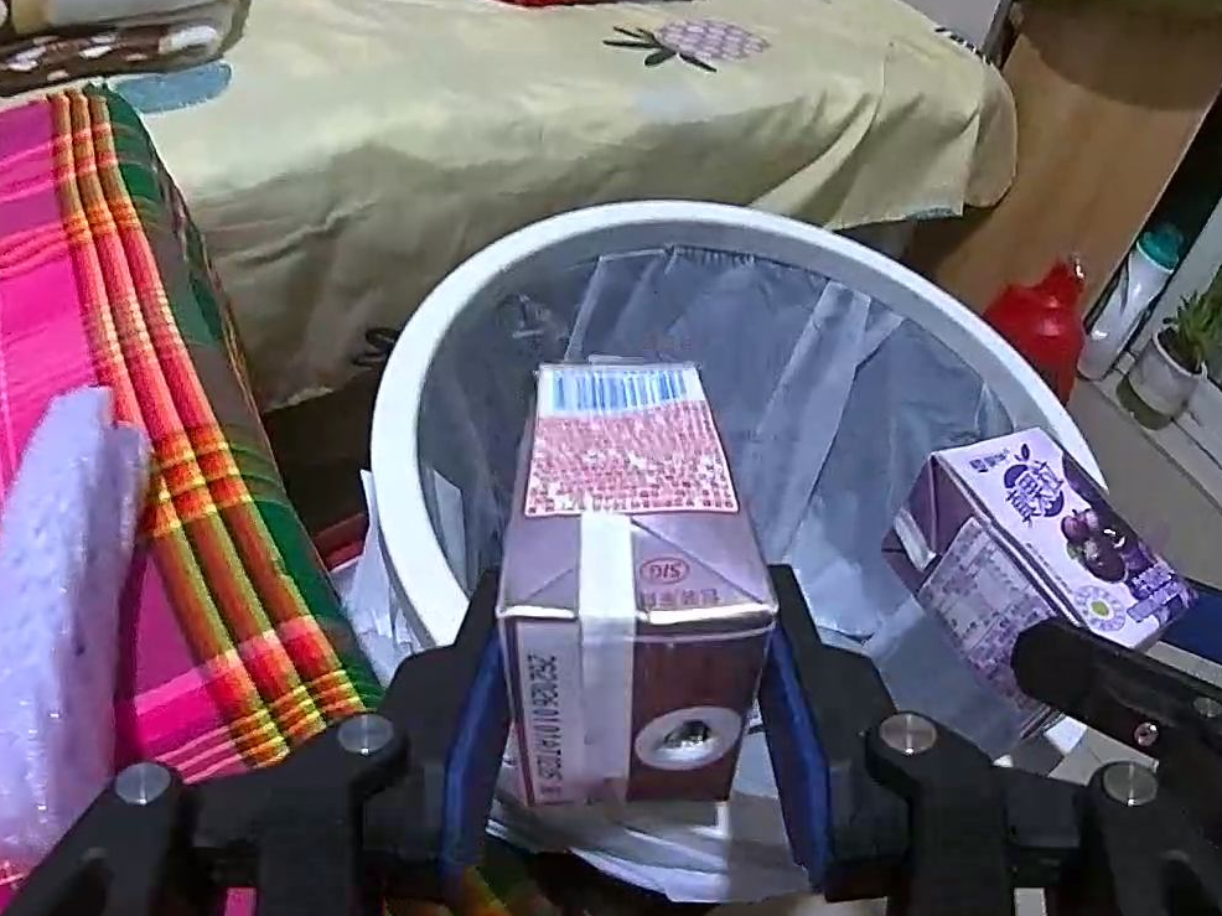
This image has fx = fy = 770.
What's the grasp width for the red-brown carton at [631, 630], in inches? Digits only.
1.4

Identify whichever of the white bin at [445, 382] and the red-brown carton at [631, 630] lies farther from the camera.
white bin

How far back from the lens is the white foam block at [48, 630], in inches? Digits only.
4.2

